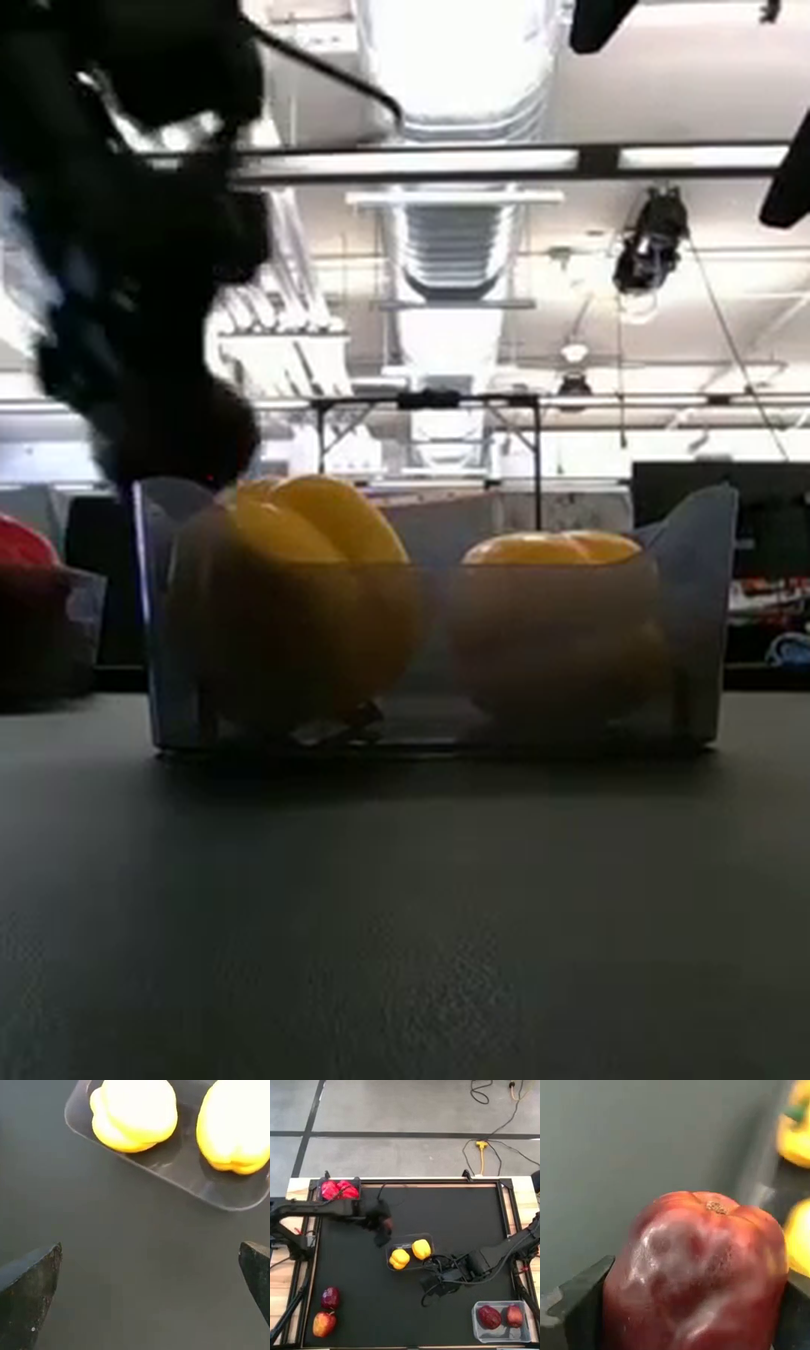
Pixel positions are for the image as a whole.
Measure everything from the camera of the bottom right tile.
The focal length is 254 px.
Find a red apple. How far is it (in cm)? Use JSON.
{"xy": [694, 1271], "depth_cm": 7.0}
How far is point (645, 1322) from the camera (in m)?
0.071
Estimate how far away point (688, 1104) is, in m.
0.240
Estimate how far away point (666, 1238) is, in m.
0.072
